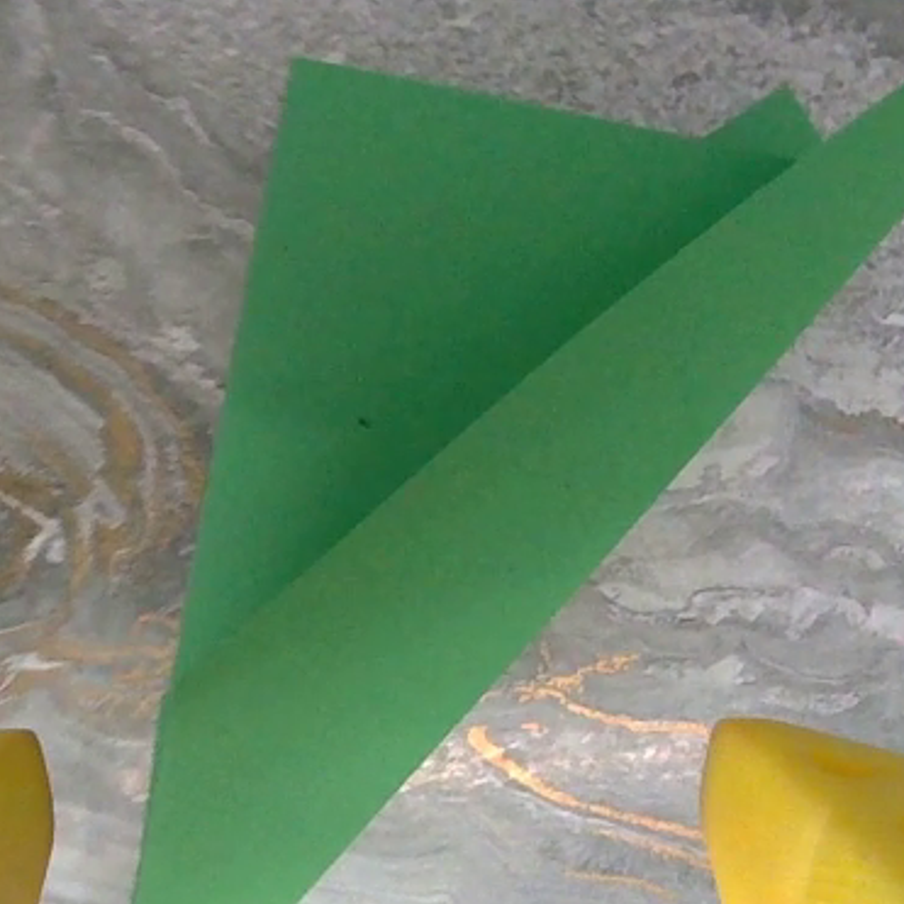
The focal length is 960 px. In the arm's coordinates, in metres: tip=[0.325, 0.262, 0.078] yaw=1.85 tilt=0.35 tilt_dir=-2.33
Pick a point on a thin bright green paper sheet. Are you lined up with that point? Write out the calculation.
Thin bright green paper sheet: pixel (515, 303)
Where the gripper would land: (446, 580)
Error right in the image ≈ 0.011 m
Error up in the image ≈ 0.044 m
Image right, in the arm's axes = (cos(yaw), sin(yaw)) = (cos(1.85), sin(1.85)) = (-0.276, 0.961)
Image up, in the arm's axes = (-sin(yaw), cos(yaw)) = (-0.961, -0.276)
Move = error right · image right + error up · image up = 0.011 · (-0.276, 0.961) + 0.044 · (-0.961, -0.276) = (-0.045, -0.002) m
Target = tip + move = (0.325, 0.262) + (-0.045, -0.002) = (0.280, 0.260) m
Length of the move = √((-0.045)² + (-0.002)²) = 0.045 m
Lined up (within 0.02 m)? 0.045 ≥ 0.02, so no
